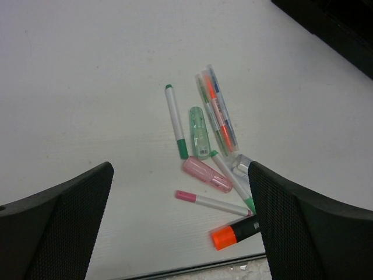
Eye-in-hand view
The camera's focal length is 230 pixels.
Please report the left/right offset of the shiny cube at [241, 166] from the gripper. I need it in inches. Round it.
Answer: Right 4 in.
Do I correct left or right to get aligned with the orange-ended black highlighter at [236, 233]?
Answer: Right.
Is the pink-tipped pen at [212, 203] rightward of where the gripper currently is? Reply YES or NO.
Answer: YES.
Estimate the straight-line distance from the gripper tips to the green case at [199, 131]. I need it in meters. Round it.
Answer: 0.22 m.
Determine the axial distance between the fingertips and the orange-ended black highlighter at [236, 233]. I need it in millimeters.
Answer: 42 mm.
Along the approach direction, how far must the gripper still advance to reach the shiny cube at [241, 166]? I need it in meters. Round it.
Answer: 0.12 m.
